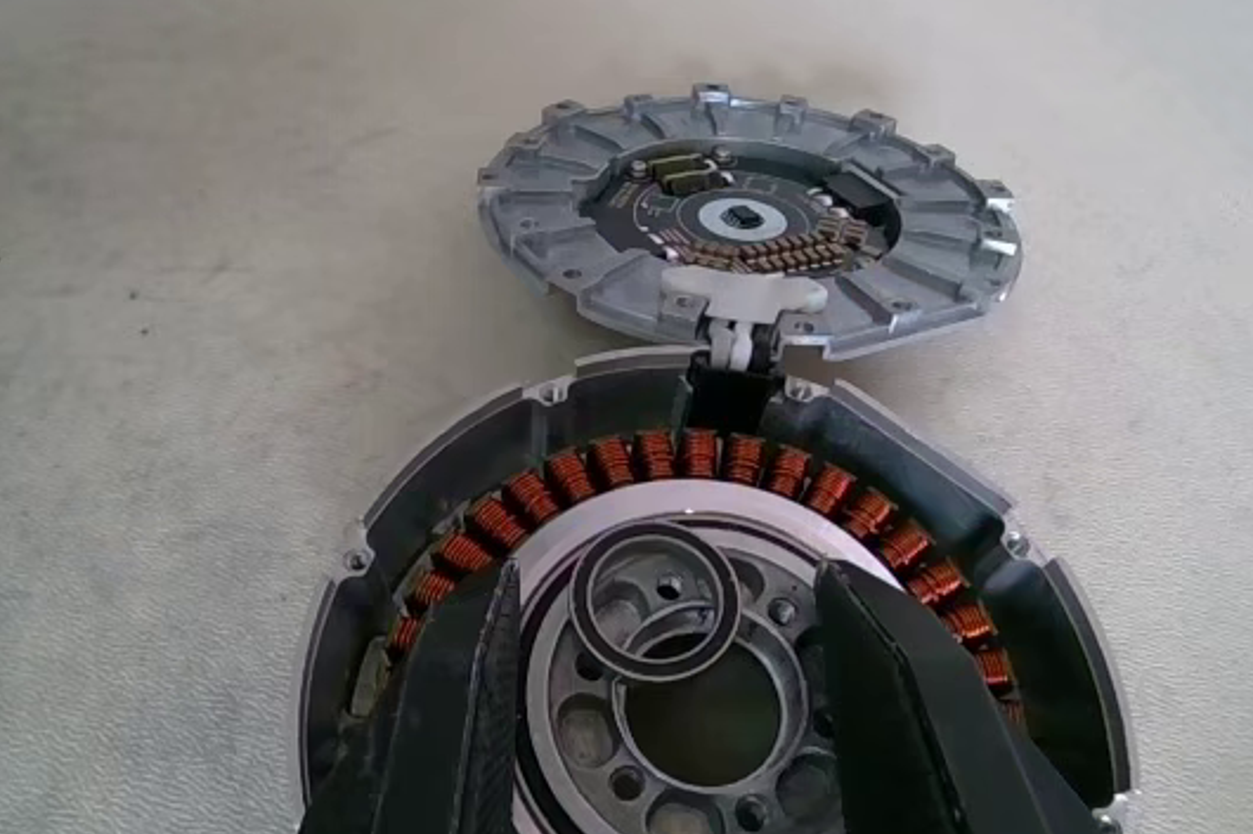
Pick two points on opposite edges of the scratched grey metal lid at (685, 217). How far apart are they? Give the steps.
Physical span ≈ 8.4 cm
Edge pixels: (482, 180), (1014, 277)
Apparent span = √((1014 - 482)² + (277 - 180)²) = 541 px
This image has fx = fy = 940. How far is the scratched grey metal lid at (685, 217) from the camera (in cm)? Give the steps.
Depth = focal length · physical span / apparent span = 940 · 8.4 / 541 = 14.6 cm
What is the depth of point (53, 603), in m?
0.132
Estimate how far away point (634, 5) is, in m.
0.217
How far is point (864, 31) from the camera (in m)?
0.215
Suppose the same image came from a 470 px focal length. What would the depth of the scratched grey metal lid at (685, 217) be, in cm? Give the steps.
Depth = focal length · physical span / apparent span = 470 · 8.4 / 541 = 7.3 cm
